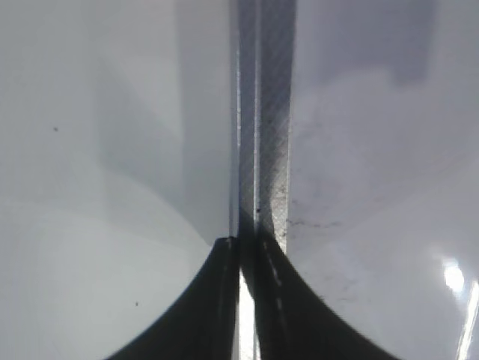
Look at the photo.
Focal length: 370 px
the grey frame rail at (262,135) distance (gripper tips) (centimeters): 5
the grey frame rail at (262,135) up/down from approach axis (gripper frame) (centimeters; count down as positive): -4
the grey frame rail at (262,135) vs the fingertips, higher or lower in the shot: higher
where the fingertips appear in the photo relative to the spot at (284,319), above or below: above
